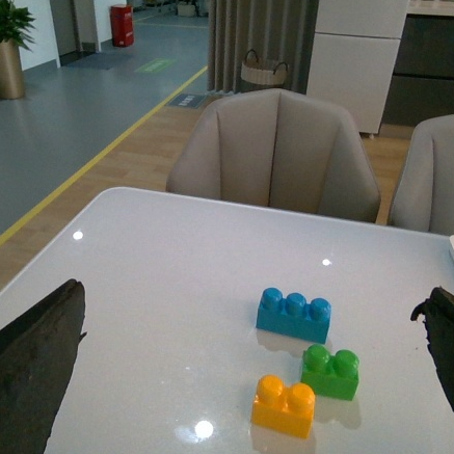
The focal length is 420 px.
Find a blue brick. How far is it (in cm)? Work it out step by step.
Position in the image: (294, 318)
Edges: (259, 307), (329, 322)
Apparent span = sqrt((329 - 259)^2 + (322 - 307)^2) = 72 px
Physical span: about 9.2 cm
Depth = focal length * physical span / apparent span = 420 * 9.2 / 72 = 53.7 cm
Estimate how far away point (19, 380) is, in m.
0.072
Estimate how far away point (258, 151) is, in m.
0.922
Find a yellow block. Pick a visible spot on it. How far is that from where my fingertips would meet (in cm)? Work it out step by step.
Where the fingertips would meet: at (249, 297), depth: about 10.2 cm
Yellow block: at (283, 407), depth: about 42.8 cm
Ahead = object depth - fingertip depth = 42.8 - 10.2 = 32.6 cm
Right of the fingertips: about 6.3 cm
Down from the fingertips: about 18.4 cm
Distance = sqrt(ahead^2 + right^2 + down^2) = sqrt(32.6^2 + 6.3^2 + 18.4^2) = 38.0 cm
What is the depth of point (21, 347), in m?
0.074
